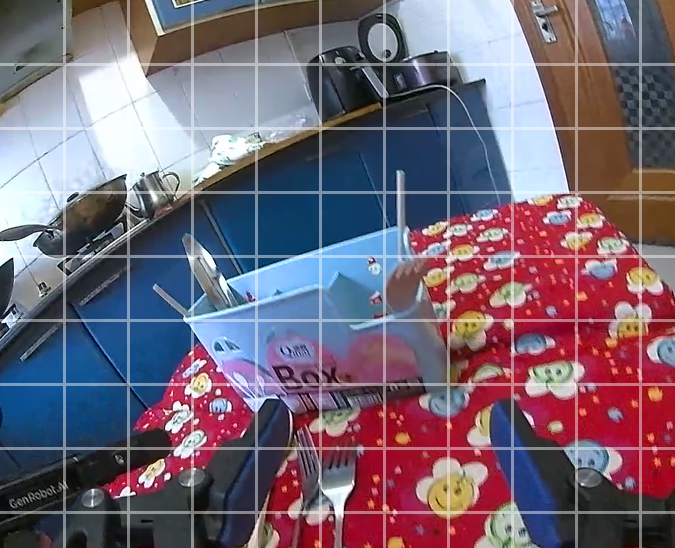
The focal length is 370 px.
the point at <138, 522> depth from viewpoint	6.2 cm.
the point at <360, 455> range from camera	21.8 cm.
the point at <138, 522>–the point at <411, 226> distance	118.5 cm.
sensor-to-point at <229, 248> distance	85.5 cm.
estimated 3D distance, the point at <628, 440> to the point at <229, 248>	84.0 cm.
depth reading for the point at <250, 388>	30.0 cm.
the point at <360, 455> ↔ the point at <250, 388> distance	12.3 cm.
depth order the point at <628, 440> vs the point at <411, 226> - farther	The point at <411, 226>.
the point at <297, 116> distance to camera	146.7 cm.
